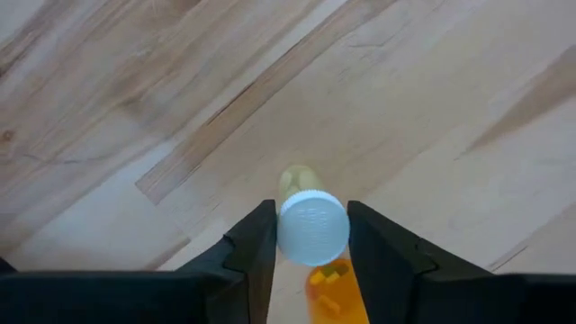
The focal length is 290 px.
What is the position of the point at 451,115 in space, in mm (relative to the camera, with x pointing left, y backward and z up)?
(-96, -172, 29)

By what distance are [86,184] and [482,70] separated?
23.5 cm

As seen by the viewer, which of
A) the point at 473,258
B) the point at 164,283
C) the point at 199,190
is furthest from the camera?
the point at 473,258

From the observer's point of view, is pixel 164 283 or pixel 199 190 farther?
pixel 199 190

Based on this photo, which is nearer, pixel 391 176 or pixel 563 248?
pixel 391 176

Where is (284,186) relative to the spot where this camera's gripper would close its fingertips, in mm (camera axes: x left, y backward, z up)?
(13, -55, 7)

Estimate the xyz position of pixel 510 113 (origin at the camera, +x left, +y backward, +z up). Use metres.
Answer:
(-0.134, -0.175, 0.031)

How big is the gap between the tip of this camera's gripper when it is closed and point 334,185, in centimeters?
6.9

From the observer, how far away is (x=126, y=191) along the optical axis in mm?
166

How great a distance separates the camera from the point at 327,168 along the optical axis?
0.568 ft

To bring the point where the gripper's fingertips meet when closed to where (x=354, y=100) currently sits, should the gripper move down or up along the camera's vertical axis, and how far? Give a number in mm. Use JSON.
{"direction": "up", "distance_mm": 55}

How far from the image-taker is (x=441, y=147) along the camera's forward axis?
0.176m

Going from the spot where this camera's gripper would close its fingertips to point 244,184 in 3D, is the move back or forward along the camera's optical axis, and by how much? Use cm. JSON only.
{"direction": "forward", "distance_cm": 6.2}

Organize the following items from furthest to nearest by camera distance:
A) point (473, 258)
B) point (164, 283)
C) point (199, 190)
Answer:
point (473, 258) → point (199, 190) → point (164, 283)

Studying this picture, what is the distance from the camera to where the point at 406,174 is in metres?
0.178

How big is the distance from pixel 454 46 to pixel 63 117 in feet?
0.710

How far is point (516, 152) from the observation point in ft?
0.596

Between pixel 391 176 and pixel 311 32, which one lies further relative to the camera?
pixel 391 176

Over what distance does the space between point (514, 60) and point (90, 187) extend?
0.254 m

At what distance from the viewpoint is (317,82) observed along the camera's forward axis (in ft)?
0.526

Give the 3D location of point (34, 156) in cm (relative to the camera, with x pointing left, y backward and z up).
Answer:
(13.8, -15.6, 0.4)

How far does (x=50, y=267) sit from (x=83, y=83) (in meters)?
0.112

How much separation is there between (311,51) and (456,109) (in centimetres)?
9.2

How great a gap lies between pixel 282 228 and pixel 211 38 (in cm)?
10.9

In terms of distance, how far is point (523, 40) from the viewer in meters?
0.164

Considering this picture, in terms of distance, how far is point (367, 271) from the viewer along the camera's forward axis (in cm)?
8.4

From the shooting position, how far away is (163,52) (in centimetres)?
15.0
